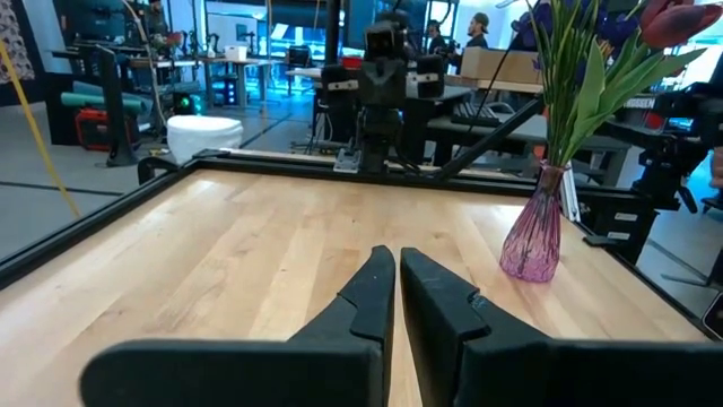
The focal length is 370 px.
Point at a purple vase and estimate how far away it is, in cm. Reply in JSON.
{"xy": [531, 248], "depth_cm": 45.4}
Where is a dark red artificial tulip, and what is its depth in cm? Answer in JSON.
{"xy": [673, 20], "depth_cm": 32.0}
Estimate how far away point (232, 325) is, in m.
0.34
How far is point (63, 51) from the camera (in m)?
3.79
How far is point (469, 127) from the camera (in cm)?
115.9
